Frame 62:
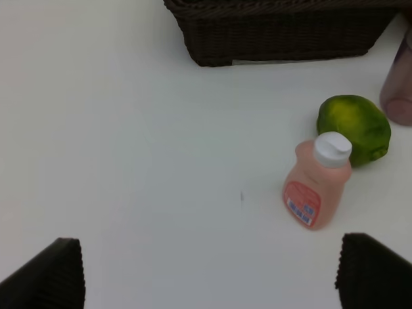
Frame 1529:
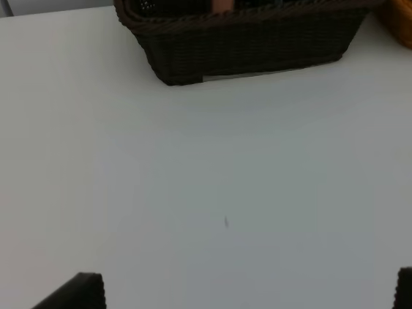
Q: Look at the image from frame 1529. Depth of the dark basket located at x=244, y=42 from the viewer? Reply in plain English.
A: It's roughly 47.9 cm from the lens.
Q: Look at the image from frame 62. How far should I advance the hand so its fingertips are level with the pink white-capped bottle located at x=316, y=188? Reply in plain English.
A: The pink white-capped bottle located at x=316, y=188: 20.1 cm.
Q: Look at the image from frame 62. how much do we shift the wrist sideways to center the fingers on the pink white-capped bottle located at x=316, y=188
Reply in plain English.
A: 9.7 cm to the right, approximately.
